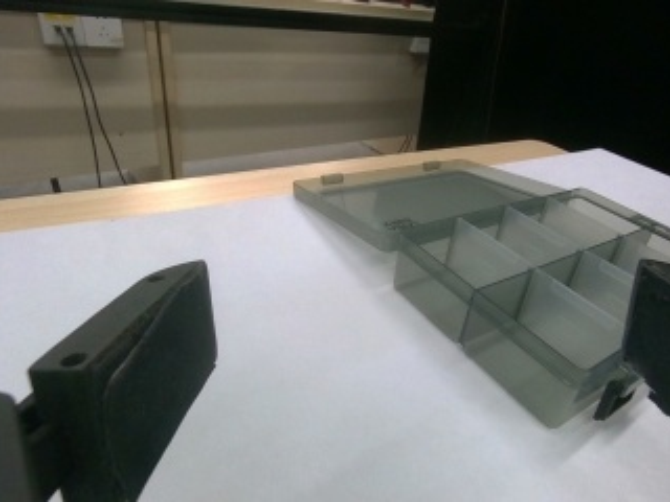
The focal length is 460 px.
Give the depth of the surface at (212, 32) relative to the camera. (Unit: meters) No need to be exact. Estimated at 1.35 meters.
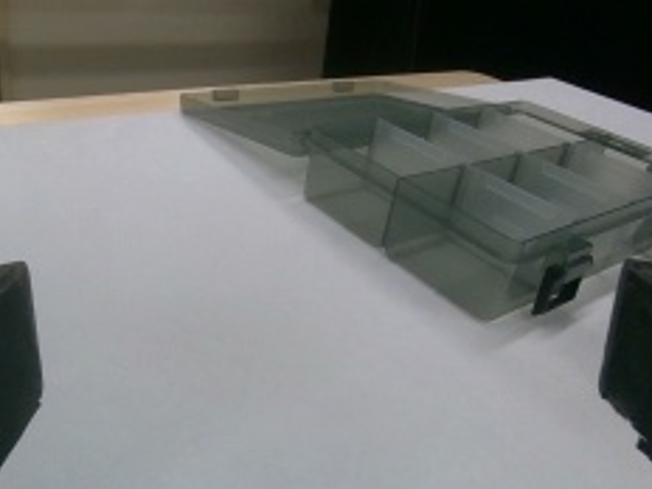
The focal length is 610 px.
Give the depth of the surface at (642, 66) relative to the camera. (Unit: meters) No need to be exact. Estimated at 1.16 meters.
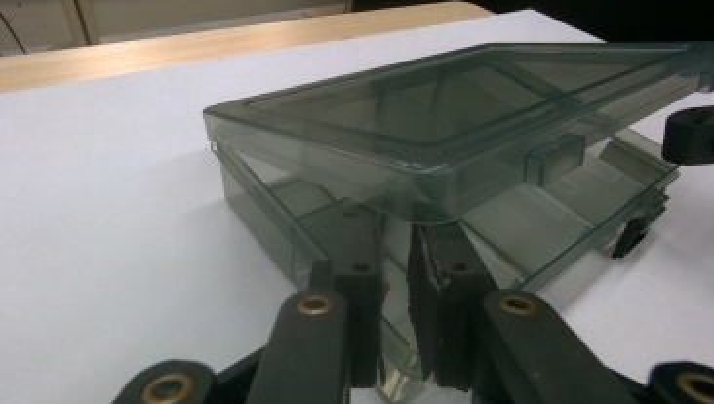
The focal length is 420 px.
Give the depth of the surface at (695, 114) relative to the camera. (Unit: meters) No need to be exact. Estimated at 0.20 meters.
